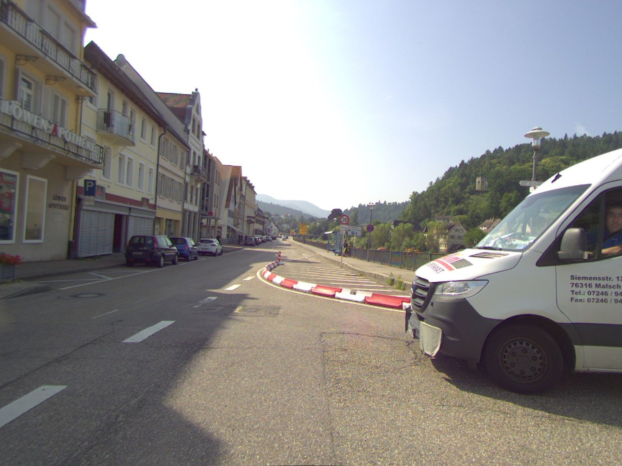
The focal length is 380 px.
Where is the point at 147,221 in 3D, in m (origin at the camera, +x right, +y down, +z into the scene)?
(-11.84, -0.76, 27.63)

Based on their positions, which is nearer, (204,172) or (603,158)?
(603,158)

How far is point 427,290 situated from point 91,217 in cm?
1964

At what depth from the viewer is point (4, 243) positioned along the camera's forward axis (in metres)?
13.6

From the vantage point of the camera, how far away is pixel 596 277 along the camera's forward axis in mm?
3702

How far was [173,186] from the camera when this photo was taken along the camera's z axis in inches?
1329

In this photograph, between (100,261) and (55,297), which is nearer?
(55,297)

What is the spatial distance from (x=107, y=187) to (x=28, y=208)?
22.1ft

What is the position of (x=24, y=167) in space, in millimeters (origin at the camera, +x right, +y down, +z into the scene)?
(-10523, -2332, 13997)

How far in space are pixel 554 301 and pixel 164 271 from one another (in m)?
15.1

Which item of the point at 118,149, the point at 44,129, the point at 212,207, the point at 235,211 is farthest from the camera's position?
the point at 235,211

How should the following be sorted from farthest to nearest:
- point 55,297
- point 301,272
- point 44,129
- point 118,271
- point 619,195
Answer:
point 301,272
point 118,271
point 44,129
point 55,297
point 619,195

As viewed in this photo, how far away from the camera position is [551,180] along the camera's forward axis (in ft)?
16.0

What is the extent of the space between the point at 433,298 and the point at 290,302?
506cm

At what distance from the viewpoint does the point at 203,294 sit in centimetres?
985

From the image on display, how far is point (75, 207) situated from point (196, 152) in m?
25.5

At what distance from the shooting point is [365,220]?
29.4 meters

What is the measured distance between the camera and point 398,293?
421 inches

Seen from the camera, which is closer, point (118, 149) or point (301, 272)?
point (301, 272)

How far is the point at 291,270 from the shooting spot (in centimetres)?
1853

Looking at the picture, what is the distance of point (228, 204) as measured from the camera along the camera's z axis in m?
67.3

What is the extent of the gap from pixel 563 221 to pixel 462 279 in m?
1.11

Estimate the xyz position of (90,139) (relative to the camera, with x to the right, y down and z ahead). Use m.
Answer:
(-11.12, -4.52, 19.25)
